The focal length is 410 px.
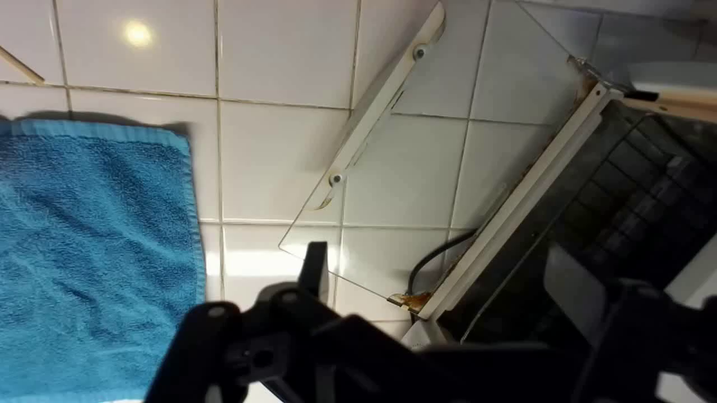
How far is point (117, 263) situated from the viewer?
37.3cm

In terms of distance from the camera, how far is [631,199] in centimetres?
40.1

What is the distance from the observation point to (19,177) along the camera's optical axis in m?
0.34

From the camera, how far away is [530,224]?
399mm

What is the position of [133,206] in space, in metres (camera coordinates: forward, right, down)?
(0.357, -0.197, 0.002)

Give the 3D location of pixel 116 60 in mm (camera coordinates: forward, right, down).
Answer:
(322, -191, -113)

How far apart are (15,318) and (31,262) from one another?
0.06 m

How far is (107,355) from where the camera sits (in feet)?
1.30

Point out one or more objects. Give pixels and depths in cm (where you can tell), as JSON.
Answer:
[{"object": "pale handle bar", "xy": [378, 115], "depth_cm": 33.0}, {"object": "clear door", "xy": [409, 173]}]

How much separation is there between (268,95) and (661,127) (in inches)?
13.35

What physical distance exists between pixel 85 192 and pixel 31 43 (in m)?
0.12

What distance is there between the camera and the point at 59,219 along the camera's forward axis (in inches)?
13.77

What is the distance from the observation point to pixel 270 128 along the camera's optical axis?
0.36 metres

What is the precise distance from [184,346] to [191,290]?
12.95 inches

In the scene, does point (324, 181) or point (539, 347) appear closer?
point (539, 347)

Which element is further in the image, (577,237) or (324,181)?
(577,237)

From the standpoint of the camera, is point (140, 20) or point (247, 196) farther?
point (247, 196)

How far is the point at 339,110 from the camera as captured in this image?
362 millimetres
